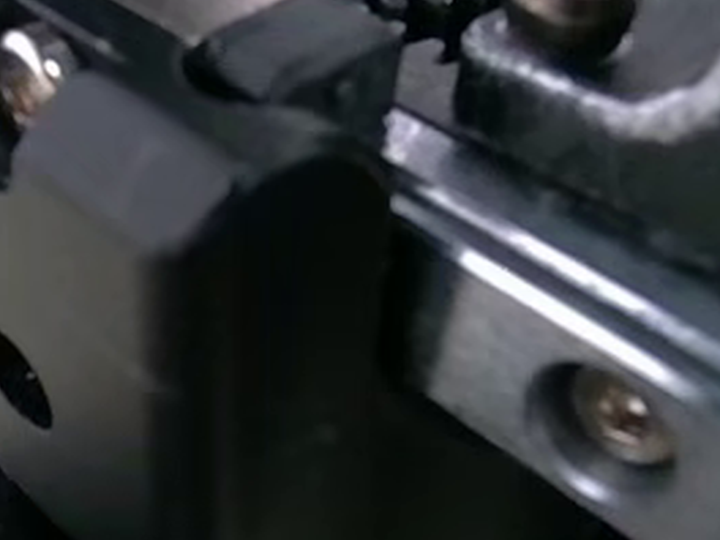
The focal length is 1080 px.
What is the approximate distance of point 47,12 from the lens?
0.169ft

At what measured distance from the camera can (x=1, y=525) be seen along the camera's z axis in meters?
0.066

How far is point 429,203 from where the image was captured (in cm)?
5.4

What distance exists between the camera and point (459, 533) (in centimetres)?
6.5

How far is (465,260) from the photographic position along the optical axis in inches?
2.06

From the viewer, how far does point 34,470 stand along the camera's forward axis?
6.0 cm

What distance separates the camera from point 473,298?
0.053 metres

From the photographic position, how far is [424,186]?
5.4 centimetres

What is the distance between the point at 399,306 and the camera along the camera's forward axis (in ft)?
0.180
